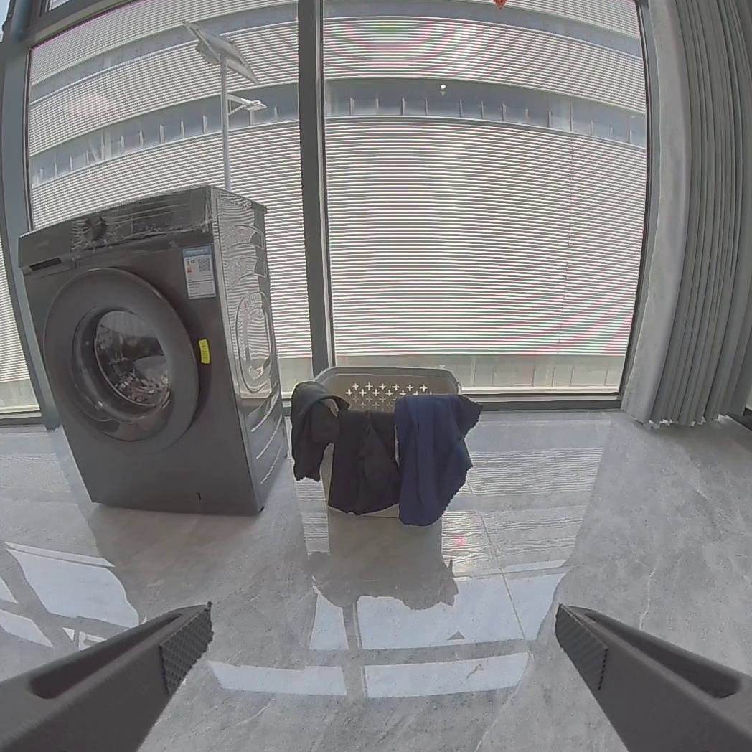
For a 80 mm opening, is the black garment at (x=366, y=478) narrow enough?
No.
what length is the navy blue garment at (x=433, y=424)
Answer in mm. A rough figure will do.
289
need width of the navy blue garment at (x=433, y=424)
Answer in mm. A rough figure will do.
162
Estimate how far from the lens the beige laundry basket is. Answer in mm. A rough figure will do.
1108
